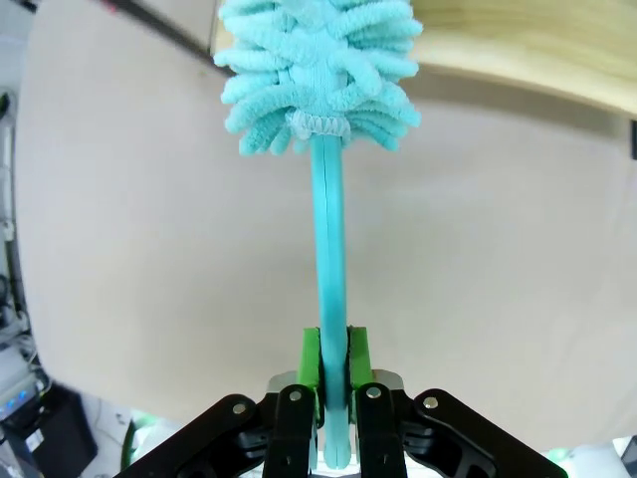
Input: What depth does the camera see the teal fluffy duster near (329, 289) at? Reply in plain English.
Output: Looking through the camera, the teal fluffy duster near (329, 289) is about 125 millimetres away.
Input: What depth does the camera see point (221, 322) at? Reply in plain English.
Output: Looking through the camera, point (221, 322) is about 380 millimetres away.
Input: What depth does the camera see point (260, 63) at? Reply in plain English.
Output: Looking through the camera, point (260, 63) is about 113 millimetres away.
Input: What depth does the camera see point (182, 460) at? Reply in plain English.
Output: Looking through the camera, point (182, 460) is about 80 millimetres away.
